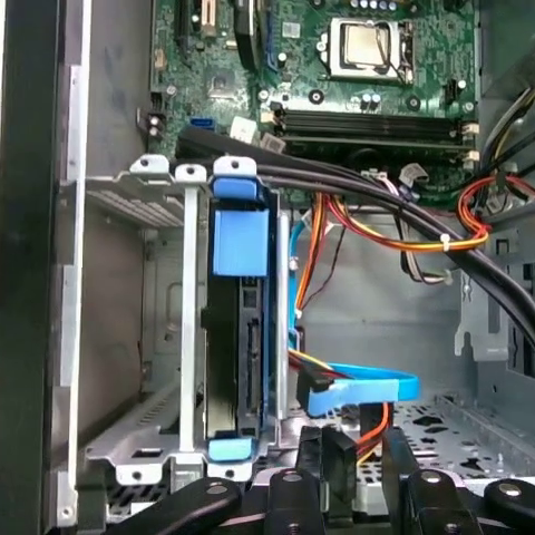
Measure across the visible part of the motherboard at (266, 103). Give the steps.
Actual span ≈ 24.1 cm
Opposite edges: (153, 103), (476, 103)
Span in pixels = 476 - 153 = 323 px
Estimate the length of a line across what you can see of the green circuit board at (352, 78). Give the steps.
Actual span ≈ 24.4 cm
Opposite edges: (151, 78), (475, 78)
Span in pixels = 475 - 151 = 324 px
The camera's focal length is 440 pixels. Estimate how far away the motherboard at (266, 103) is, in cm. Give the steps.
Depth = focal length * actual span / span in pixels = 440 * 24.1 / 323 = 32.8 cm
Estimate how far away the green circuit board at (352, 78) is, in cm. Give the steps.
Depth = focal length * actual span / span in pixels = 440 * 24.4 / 324 = 33.1 cm
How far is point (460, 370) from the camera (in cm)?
34.6
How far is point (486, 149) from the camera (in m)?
0.332
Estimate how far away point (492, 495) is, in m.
0.105
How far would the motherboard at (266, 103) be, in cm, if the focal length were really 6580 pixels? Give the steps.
Depth = focal length * actual span / span in pixels = 6580 * 24.1 / 323 = 491.0 cm
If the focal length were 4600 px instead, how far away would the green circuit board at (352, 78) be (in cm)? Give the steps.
Depth = focal length * actual span / span in pixels = 4600 * 24.4 / 324 = 346.4 cm
